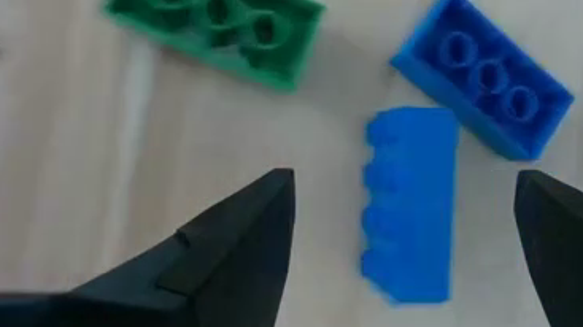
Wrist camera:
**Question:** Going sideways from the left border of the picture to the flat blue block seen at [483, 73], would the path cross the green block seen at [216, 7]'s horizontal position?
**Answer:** yes

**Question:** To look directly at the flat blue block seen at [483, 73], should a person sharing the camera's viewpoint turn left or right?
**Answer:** right

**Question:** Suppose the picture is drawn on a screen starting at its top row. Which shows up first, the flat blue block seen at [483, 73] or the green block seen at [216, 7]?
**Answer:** the green block

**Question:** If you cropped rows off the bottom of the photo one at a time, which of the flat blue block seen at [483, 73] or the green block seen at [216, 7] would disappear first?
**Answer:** the flat blue block

